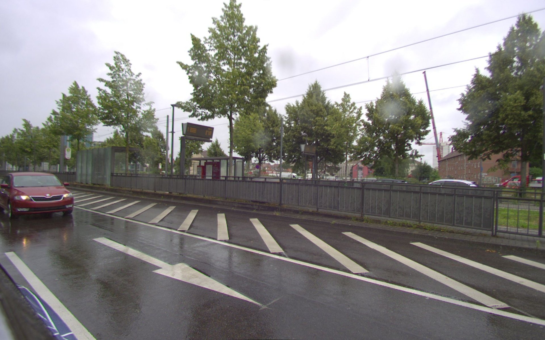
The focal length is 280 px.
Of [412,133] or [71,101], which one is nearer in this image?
[71,101]

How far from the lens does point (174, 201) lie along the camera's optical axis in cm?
1297

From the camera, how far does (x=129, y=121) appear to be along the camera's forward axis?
17.5 m

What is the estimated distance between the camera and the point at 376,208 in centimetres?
754

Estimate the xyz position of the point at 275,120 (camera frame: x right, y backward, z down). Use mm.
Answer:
(1051, -40941, -6773)

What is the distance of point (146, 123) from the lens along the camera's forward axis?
59.5 feet

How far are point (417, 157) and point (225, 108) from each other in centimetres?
2523

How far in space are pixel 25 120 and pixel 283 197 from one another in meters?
43.6

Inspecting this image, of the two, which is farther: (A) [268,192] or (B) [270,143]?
(B) [270,143]

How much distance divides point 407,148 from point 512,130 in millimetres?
9916

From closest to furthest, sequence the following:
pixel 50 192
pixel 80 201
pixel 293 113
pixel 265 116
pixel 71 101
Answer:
1. pixel 50 192
2. pixel 80 201
3. pixel 71 101
4. pixel 293 113
5. pixel 265 116

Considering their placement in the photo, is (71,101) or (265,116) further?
(265,116)

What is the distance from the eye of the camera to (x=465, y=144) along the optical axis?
25673 millimetres

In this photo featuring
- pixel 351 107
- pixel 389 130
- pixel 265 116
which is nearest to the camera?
pixel 351 107

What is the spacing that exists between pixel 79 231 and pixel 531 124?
31085mm

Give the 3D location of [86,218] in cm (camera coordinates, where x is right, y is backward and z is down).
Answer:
(-592, -922, 156)

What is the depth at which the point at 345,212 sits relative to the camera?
8.18m

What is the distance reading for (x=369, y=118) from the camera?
2987 cm

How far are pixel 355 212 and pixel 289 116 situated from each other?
90.1ft

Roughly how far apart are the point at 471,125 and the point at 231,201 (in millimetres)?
27237

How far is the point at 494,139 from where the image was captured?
79.4 ft

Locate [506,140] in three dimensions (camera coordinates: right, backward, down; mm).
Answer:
(19327, -22994, -2211)

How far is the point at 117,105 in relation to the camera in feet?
58.0
